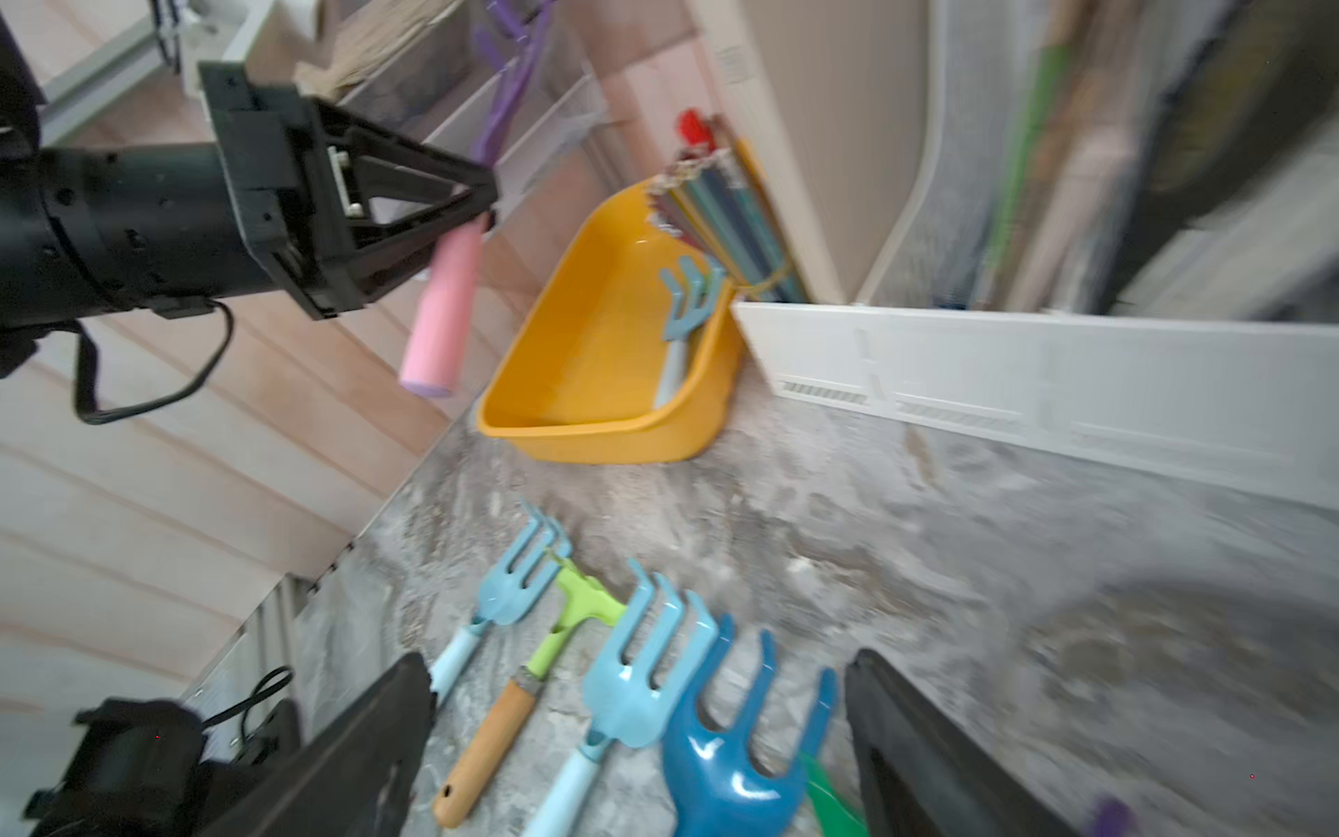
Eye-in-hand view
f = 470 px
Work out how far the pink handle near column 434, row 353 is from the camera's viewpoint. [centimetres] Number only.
22.2
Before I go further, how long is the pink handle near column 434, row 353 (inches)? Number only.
3.3
